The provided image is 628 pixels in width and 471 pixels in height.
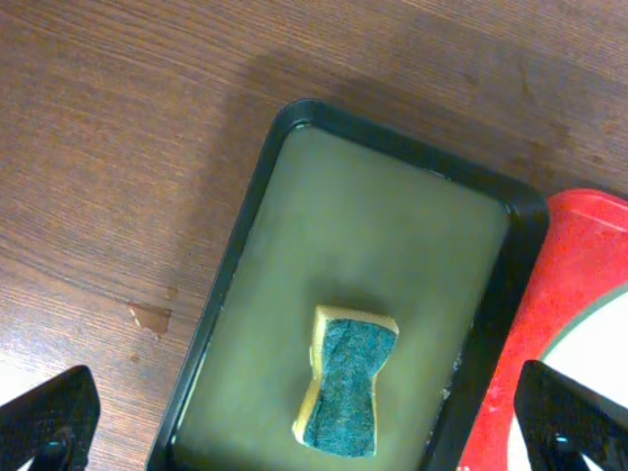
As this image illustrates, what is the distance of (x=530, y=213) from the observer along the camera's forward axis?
0.287 m

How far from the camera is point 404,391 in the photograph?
1.005ft

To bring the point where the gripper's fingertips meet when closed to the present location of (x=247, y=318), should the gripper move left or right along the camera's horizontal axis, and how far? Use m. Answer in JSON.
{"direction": "left", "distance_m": 0.045}

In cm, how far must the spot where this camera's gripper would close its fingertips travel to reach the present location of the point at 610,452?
5.6

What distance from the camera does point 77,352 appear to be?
29.4 cm

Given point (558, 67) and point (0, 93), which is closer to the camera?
point (0, 93)

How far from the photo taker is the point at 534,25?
0.317 meters

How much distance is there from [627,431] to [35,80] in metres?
0.360

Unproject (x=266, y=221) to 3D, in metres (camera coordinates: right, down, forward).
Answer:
(-0.034, -0.010, 0.299)

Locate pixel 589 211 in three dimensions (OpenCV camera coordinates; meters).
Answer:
(0.203, -0.018, 0.312)

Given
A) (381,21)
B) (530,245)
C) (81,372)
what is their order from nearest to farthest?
1. (81,372)
2. (530,245)
3. (381,21)

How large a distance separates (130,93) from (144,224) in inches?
3.65

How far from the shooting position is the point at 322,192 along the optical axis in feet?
0.988

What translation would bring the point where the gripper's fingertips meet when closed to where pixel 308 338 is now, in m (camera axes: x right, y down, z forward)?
(-0.002, 0.039, 0.207)

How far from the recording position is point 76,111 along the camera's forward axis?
0.965ft

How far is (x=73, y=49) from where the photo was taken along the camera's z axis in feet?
0.965

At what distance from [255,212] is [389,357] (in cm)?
13.3

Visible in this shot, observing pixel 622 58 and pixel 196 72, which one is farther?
pixel 622 58

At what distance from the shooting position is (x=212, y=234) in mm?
301

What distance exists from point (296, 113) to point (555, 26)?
0.213 metres

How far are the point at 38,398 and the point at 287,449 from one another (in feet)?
0.851

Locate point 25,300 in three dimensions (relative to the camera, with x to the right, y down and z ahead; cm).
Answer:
(-20.1, 4.5, 29.2)

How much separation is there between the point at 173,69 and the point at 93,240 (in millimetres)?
132

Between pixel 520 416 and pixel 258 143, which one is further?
pixel 258 143

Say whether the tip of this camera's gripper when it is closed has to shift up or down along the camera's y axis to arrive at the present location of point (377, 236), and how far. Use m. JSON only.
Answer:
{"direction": "up", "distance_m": 0.033}

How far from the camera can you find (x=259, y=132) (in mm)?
303

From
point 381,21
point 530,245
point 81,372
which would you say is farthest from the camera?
point 381,21
